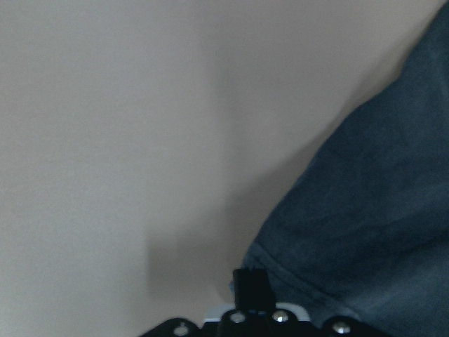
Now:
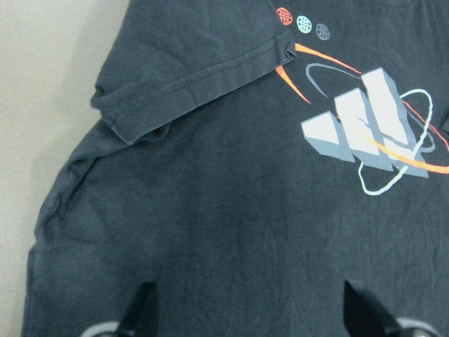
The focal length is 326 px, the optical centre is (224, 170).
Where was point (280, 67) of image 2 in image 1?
out of view
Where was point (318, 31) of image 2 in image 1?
out of view
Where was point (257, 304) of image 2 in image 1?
out of view
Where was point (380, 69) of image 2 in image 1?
out of view
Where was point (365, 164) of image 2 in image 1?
out of view
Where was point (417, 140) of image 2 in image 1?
out of view
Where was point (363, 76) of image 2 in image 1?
out of view
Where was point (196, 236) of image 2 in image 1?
out of view
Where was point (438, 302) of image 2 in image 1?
out of view
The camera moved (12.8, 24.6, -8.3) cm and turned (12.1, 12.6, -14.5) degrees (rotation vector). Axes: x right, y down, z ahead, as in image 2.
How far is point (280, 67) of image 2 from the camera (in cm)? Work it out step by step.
Same point in image 1: out of view, so can't triangulate
Depth by eye ≈ 40.9 cm
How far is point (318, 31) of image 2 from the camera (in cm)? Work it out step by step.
Same point in image 1: out of view, so can't triangulate
Depth by eye ≈ 45.0 cm
